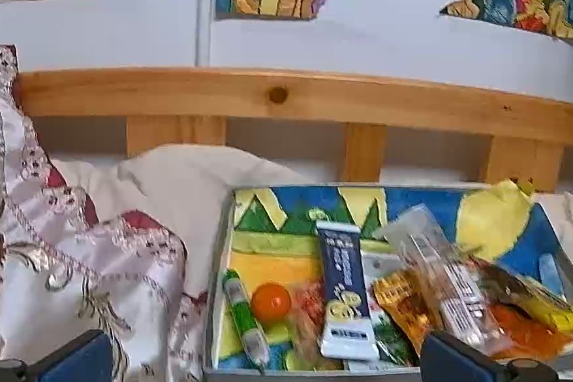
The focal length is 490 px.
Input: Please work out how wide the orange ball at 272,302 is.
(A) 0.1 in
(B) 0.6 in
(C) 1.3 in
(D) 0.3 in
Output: (C)
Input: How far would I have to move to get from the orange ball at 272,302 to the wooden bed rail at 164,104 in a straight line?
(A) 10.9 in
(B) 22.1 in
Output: (A)
